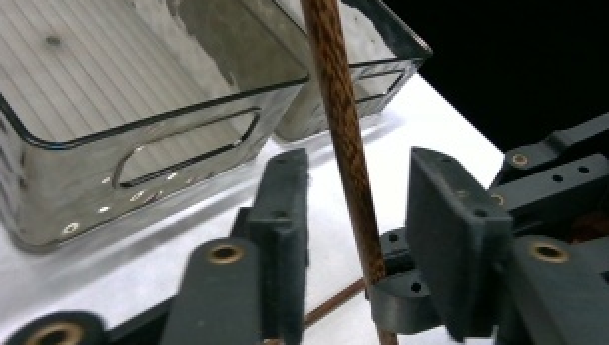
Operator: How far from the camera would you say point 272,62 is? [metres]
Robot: 0.266 metres
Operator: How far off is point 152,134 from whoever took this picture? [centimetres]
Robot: 18.2 centimetres
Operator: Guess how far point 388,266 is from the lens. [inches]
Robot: 5.0 inches
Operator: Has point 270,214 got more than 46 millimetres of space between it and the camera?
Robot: yes
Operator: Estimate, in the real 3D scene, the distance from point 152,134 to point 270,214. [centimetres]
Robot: 12.3 centimetres
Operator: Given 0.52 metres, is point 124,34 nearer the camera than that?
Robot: yes
